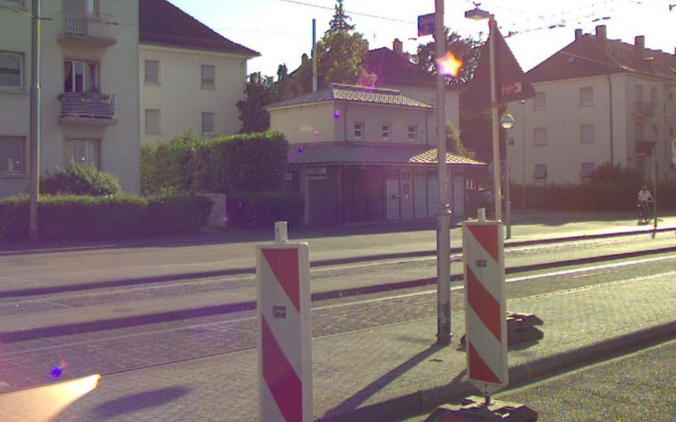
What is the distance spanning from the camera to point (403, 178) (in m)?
36.0

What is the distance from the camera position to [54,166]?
27868 millimetres

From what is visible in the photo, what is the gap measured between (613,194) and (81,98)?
38.1m

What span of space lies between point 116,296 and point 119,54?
20.0 metres

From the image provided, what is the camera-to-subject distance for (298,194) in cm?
3090

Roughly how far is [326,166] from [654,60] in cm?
4591

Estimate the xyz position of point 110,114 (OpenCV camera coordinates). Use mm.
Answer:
(-8524, -3481, 28941)

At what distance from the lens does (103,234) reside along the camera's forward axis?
2475 cm

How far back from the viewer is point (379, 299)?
11.2 m

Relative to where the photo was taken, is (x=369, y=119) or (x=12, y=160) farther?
(x=369, y=119)

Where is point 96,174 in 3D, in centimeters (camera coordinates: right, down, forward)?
(-818, -119, 2624)

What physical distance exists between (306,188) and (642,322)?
85.8 feet

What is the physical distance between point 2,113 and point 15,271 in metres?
13.1

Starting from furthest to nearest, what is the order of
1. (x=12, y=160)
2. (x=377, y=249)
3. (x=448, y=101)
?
(x=12, y=160) > (x=377, y=249) > (x=448, y=101)

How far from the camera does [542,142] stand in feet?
221

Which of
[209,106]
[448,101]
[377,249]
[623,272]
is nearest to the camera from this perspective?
[448,101]

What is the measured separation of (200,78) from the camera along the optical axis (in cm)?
4929

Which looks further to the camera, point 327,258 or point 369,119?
point 369,119

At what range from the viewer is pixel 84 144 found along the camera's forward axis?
95.4 feet

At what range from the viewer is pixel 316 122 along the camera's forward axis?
36305 millimetres

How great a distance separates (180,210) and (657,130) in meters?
50.4

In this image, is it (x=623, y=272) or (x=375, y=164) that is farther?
(x=375, y=164)

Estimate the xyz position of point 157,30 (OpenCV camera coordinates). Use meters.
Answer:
(-11.19, -10.79, 48.00)
